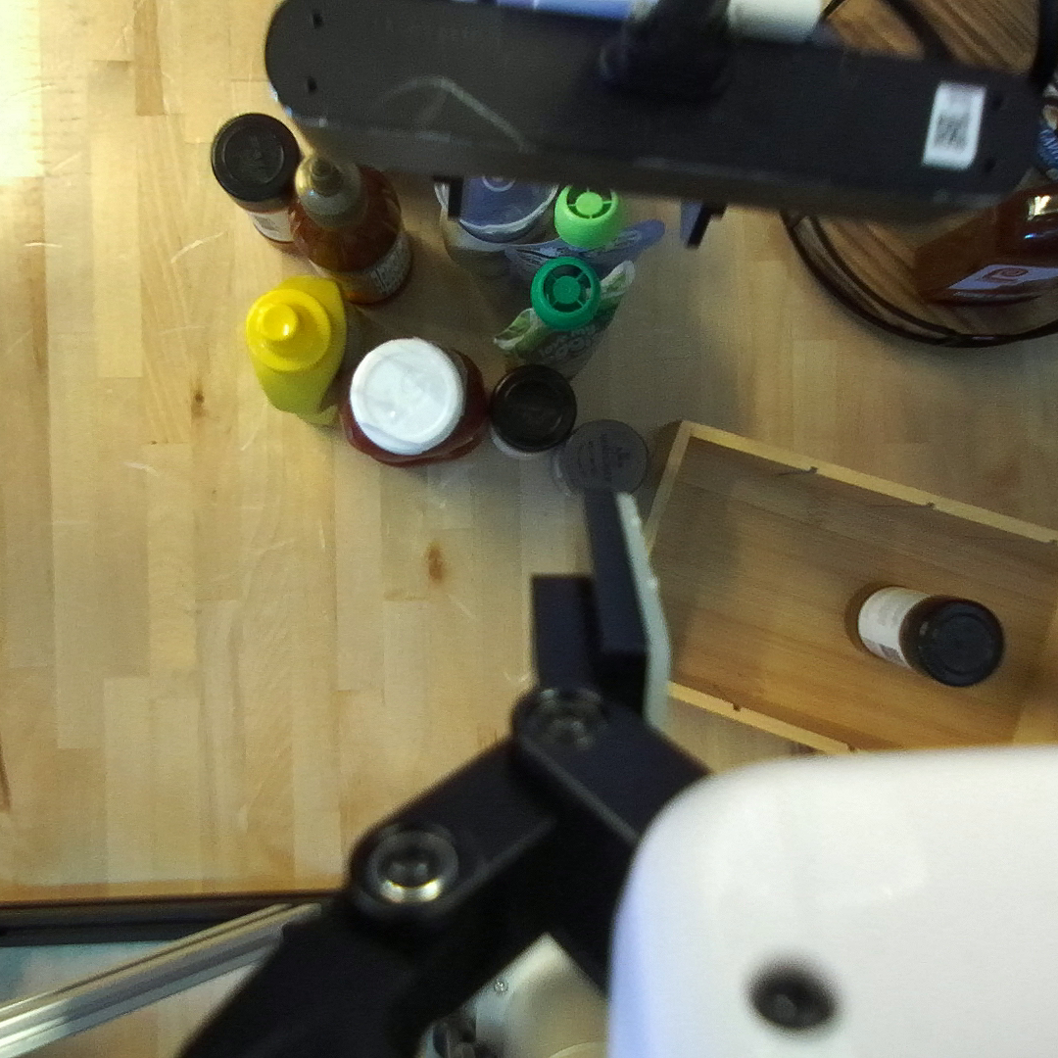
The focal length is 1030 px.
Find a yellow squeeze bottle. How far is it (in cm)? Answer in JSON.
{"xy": [299, 313], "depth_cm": 47.6}
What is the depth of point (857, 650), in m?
0.63
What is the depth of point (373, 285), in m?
0.56
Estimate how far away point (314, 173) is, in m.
0.46
